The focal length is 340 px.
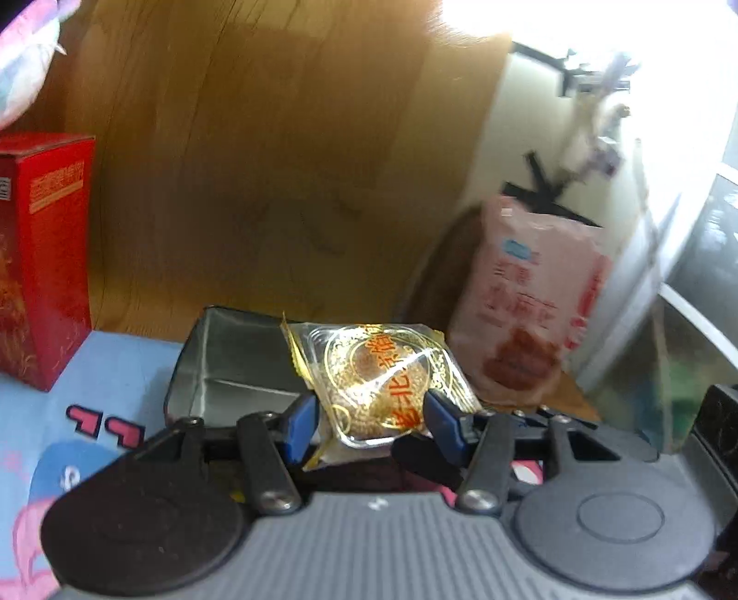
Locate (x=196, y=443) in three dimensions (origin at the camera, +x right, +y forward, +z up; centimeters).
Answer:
(-4.7, 7.6, -3.3)

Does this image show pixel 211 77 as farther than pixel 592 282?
No

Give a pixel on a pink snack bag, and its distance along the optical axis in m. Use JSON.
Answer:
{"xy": [531, 299], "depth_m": 0.358}

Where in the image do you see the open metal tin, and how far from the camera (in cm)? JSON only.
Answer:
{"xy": [222, 365], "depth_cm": 20.5}

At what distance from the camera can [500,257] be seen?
0.34 metres

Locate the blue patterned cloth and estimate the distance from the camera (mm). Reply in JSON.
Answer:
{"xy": [116, 369], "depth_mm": 242}

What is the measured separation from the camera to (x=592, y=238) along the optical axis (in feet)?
1.16

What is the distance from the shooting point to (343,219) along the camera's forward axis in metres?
0.32

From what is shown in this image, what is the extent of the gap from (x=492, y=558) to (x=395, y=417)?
9.6 centimetres

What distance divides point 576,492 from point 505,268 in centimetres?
31.5

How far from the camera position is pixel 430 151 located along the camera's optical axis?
0.29 meters

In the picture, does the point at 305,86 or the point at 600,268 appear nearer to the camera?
the point at 305,86

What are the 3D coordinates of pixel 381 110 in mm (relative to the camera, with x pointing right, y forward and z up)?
(3, 261, 181)

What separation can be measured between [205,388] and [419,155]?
264mm

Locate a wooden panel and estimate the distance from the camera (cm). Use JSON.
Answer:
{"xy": [254, 161], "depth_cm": 26.3}

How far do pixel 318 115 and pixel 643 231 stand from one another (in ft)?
1.90

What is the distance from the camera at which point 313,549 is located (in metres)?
0.05

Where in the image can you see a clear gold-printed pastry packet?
(383,376)

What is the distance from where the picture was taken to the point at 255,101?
231 millimetres

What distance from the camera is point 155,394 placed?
24.4cm

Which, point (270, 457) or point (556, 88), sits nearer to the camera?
point (270, 457)

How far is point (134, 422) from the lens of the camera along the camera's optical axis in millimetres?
212

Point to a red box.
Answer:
(42, 258)
